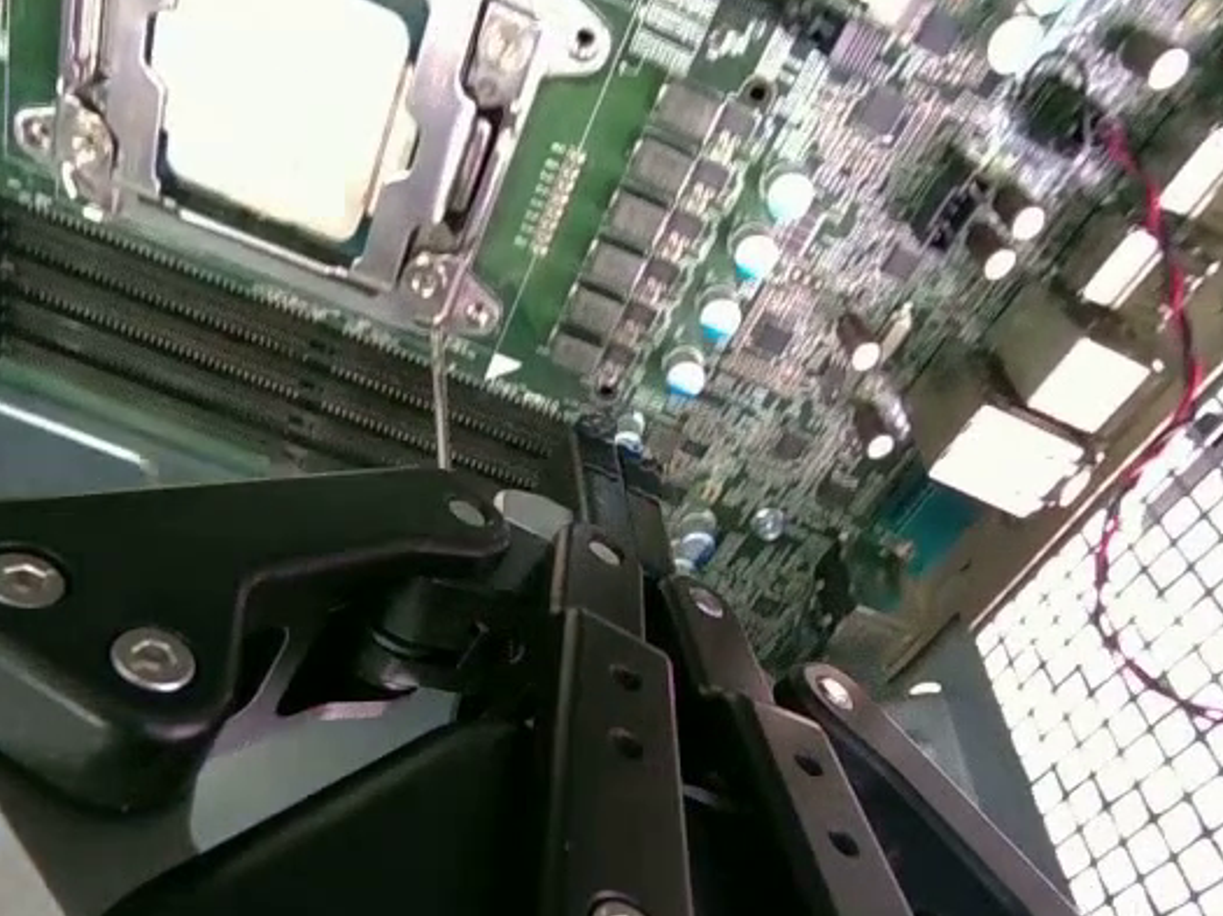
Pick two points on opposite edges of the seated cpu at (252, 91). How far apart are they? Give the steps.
Actual size ≈ 4.3 cm
Edges: (154, 62), (382, 129)
Size in pixels = √((382 − 154)² + (129 − 62)²) = 238 px
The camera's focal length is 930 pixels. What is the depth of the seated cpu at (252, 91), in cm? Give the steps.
Depth = focal length × actual size / size in pixels = 930 × 4.3 / 238 = 16.8 cm
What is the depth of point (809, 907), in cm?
7.4
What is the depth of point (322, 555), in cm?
9.2
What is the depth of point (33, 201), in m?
0.191
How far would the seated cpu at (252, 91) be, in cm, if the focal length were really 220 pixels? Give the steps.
Depth = focal length × actual size / size in pixels = 220 × 4.3 / 238 = 4.0 cm
